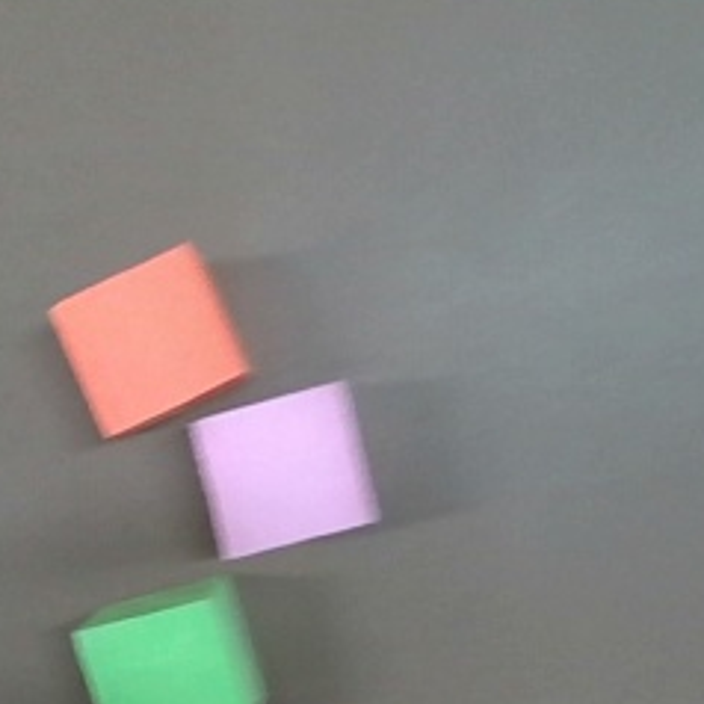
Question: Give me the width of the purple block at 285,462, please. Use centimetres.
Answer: Approximately 6.4 cm

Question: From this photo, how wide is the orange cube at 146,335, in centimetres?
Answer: Approximately 6.6 cm

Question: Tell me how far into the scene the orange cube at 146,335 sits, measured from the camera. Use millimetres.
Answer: Approximately 461 mm

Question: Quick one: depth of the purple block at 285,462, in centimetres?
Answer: Approximately 46.1 cm

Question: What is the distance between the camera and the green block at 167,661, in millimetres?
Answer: Approximately 471 mm

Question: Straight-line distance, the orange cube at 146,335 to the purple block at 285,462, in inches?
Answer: Approximately 3.0 in

